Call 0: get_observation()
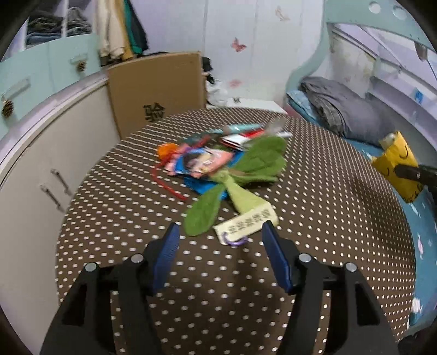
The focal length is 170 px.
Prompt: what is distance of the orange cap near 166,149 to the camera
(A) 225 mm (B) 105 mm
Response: A

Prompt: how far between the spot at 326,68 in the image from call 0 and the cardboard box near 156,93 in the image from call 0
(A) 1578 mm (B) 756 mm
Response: A

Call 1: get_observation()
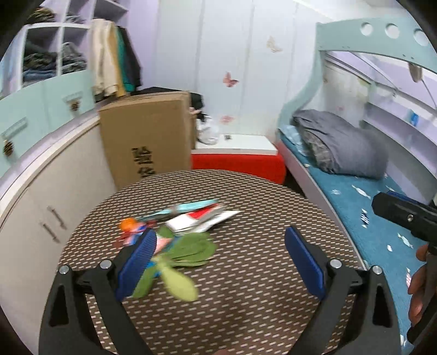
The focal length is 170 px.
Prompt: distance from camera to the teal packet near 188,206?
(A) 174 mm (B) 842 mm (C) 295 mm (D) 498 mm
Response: C

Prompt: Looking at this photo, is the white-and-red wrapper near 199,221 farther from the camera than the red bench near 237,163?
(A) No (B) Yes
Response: A

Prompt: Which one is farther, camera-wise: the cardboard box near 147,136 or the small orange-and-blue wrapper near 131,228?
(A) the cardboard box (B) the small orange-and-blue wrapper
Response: A

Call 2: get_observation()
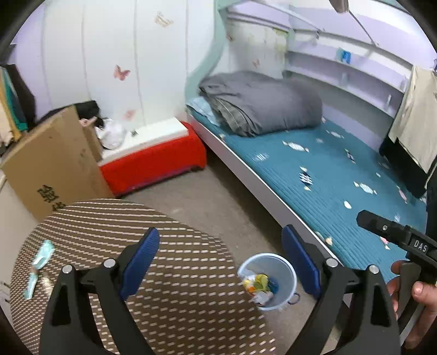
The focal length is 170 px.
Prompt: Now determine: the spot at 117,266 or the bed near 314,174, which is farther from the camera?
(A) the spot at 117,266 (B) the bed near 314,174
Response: B

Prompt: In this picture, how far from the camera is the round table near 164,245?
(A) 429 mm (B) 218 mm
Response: B

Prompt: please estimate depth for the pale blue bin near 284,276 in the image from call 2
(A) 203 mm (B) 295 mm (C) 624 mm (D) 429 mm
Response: C

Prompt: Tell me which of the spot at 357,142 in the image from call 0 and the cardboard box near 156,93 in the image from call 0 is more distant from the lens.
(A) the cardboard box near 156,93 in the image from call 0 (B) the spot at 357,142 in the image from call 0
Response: B

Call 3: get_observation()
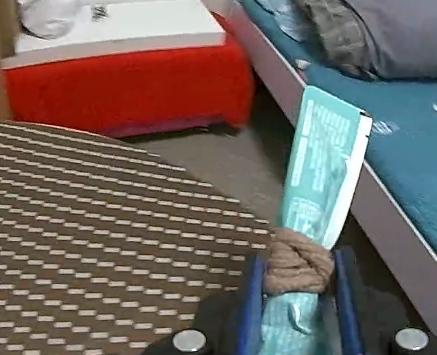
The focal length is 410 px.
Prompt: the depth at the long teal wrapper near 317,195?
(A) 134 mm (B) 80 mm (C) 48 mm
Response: A

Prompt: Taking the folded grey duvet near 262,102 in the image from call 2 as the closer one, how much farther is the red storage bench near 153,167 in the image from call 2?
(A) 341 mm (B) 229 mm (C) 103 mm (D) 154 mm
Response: B

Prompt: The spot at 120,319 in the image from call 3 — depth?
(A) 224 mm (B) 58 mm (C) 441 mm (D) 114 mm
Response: A

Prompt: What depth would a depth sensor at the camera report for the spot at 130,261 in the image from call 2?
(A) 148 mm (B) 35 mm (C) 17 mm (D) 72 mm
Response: D

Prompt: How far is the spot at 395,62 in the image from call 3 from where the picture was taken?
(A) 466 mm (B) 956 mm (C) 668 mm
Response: B

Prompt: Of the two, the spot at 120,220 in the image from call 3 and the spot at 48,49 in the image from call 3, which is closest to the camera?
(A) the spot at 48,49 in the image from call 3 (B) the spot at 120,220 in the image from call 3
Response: B

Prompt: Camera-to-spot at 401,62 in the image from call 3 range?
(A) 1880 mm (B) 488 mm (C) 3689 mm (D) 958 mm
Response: D

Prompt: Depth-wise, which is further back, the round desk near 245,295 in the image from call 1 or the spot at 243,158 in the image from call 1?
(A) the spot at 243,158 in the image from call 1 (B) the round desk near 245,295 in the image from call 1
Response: A

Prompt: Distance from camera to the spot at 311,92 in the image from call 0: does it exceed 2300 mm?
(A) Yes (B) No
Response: B

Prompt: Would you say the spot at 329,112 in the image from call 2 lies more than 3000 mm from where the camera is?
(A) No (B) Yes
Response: A

